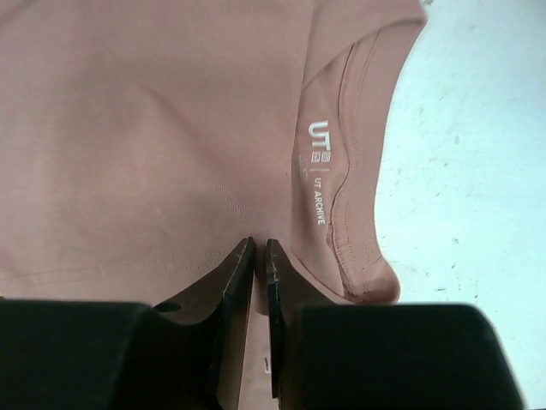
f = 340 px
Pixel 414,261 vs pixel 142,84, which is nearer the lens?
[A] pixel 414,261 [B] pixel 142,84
B
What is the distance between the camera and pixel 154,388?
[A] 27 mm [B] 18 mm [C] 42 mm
C
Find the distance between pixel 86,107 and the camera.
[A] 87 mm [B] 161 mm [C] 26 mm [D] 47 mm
B
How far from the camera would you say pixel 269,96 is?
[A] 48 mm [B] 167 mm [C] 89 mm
B
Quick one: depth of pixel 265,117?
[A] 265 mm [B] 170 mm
B
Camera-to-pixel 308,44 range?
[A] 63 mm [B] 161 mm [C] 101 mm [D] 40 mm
B
